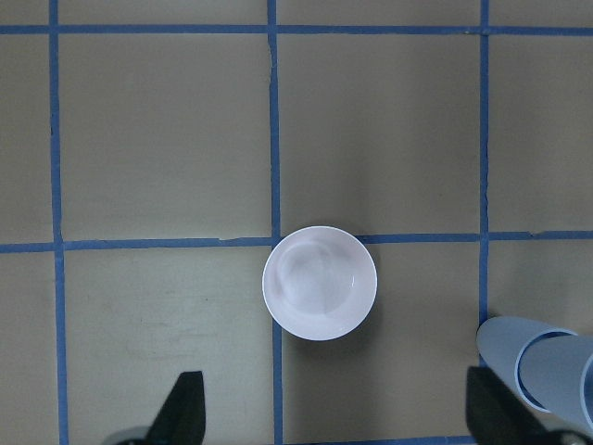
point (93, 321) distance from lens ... 19 inches
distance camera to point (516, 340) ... 16 inches
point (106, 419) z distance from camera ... 19 inches
